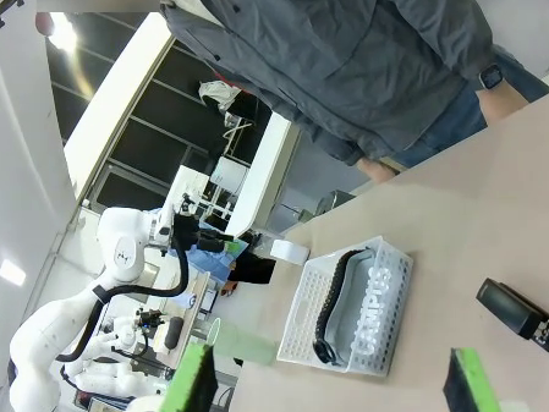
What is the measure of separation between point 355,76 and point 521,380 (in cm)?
52.7

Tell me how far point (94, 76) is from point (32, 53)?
2239 mm

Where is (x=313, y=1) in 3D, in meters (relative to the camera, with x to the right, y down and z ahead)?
(0.055, -0.308, 0.620)

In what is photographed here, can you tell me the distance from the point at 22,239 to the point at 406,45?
403.5 centimetres

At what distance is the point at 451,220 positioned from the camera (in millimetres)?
627

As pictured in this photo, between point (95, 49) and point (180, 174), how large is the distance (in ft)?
6.820

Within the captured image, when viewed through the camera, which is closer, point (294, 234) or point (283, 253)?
point (283, 253)

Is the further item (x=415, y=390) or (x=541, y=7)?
(x=541, y=7)

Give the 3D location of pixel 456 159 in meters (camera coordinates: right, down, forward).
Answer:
(0.296, -0.078, 0.681)

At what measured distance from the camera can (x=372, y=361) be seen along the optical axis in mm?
604

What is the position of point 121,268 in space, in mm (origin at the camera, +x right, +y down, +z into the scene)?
(-357, 143, 987)

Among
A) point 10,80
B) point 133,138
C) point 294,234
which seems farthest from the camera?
point 133,138

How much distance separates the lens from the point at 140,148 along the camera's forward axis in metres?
5.349

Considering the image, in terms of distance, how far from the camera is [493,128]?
0.613 meters

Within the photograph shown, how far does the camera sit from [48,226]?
170.72 inches

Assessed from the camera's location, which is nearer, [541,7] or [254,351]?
[254,351]

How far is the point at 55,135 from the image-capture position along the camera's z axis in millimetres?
3686

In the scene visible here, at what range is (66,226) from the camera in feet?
16.454

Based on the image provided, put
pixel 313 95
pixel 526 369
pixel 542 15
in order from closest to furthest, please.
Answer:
pixel 526 369
pixel 313 95
pixel 542 15

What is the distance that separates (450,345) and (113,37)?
540.8cm

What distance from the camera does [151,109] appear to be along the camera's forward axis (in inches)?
212.26

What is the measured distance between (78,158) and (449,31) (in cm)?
514.5

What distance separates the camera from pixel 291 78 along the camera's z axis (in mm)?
768
